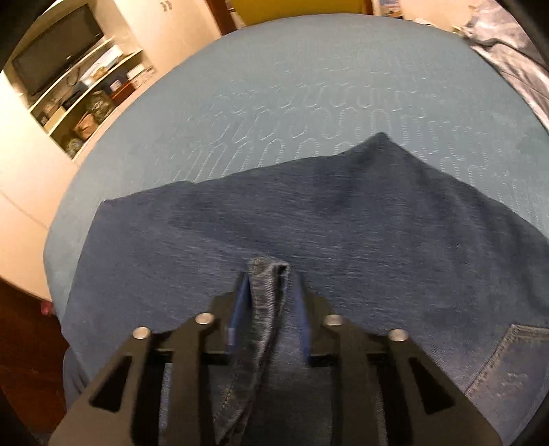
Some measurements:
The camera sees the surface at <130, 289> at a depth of 159 millimetres.
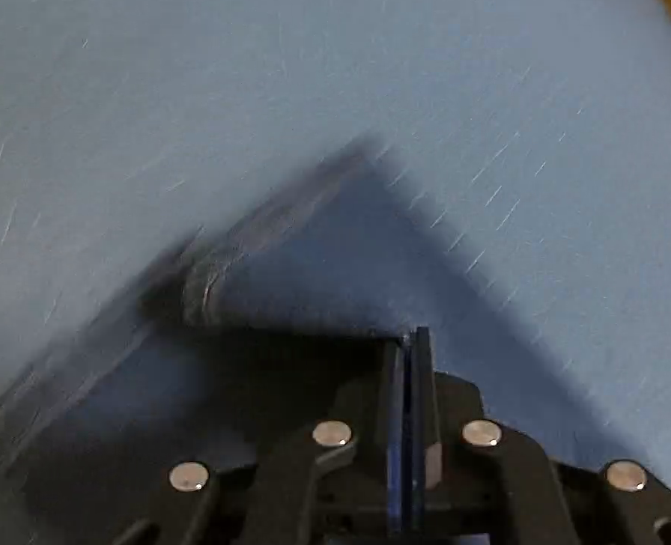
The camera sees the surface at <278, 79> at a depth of 272 millimetres.
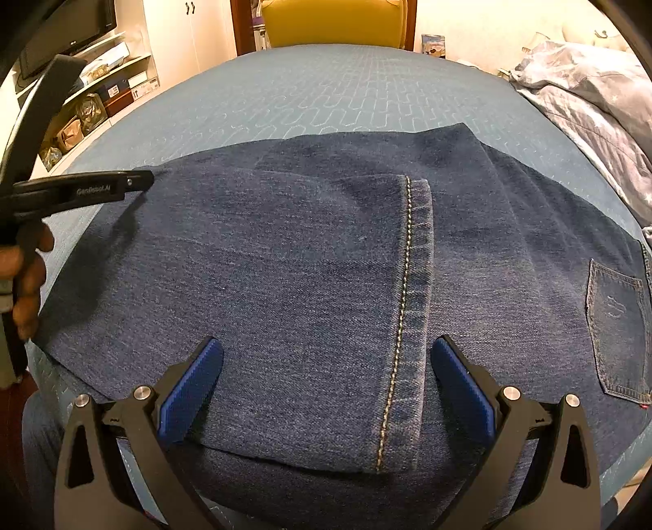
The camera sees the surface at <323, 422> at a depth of 85 millimetres.
